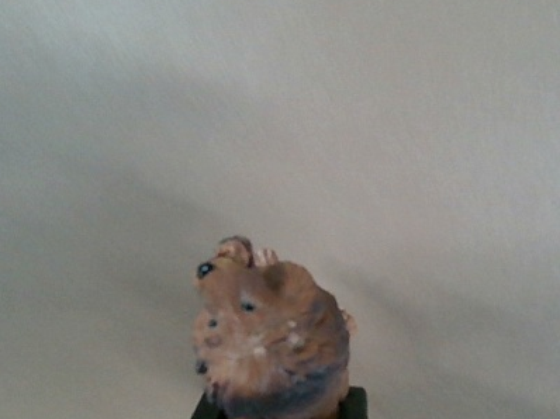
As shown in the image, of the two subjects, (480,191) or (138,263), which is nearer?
(480,191)

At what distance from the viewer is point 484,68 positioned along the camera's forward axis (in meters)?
0.207

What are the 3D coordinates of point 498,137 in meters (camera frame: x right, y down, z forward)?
(0.085, -0.028, 0.208)

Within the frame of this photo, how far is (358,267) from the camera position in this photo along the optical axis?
0.222 meters

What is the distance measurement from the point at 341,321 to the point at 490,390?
13.2 centimetres

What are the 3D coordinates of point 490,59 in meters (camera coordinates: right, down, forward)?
(0.081, -0.058, 0.206)

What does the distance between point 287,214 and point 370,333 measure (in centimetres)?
6.1

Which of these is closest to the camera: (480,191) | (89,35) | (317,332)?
(317,332)

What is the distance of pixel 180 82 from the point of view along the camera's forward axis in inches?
8.97

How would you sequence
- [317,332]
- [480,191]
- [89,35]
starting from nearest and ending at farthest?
[317,332] < [480,191] < [89,35]

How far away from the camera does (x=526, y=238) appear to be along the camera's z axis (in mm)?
210

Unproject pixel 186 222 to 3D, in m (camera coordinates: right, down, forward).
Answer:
(-0.039, 0.006, 0.233)

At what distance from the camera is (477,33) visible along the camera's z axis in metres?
0.206

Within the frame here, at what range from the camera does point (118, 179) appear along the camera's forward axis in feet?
0.774

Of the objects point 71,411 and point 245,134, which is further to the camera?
point 71,411

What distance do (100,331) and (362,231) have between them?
0.405 ft

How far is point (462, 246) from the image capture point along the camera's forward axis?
0.214 meters

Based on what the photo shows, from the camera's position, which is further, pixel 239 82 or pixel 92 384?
pixel 92 384

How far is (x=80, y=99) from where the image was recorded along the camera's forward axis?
0.773 ft

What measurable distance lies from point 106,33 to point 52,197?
0.240ft

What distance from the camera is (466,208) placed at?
213 mm

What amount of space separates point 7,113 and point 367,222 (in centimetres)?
16.0

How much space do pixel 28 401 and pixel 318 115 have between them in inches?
7.25
